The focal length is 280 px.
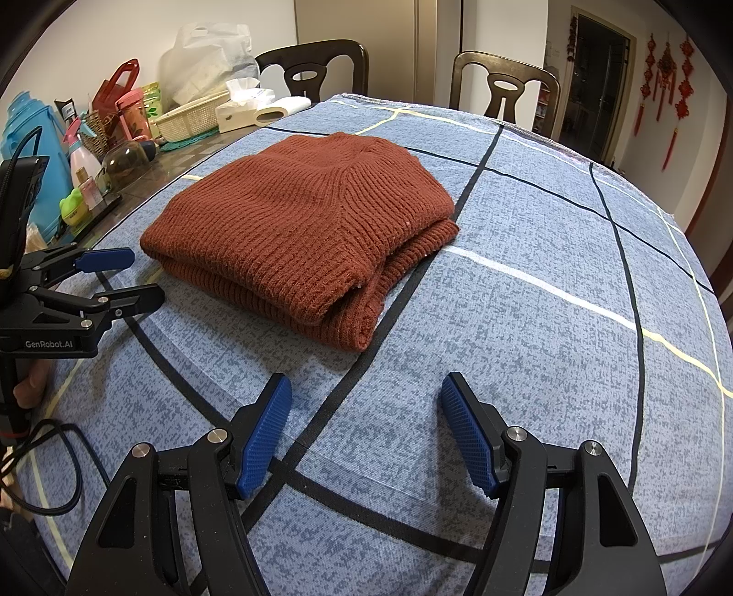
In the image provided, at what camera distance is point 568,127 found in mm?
2376

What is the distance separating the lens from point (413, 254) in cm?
15.3

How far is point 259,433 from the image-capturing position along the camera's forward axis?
7.7 cm

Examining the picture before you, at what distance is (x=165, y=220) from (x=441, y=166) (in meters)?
0.251

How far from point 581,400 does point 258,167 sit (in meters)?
0.254

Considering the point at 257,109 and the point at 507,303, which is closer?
the point at 507,303

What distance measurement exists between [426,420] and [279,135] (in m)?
0.392

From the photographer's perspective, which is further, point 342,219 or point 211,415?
point 342,219

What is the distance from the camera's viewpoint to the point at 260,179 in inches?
6.78

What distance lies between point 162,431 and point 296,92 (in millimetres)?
917

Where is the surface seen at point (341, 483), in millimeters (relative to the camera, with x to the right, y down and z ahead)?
(-9, 67, 93)

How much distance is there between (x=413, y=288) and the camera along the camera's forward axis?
0.502 feet

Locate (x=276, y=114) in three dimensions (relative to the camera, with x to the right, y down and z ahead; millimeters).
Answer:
(-158, -351, 408)

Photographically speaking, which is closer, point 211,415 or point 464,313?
point 211,415

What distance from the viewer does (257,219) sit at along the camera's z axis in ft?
0.455

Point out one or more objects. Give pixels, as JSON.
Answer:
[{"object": "blue jug", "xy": [28, 151]}]

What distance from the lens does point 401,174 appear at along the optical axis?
6.96 inches

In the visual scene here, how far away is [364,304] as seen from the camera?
4.88 inches
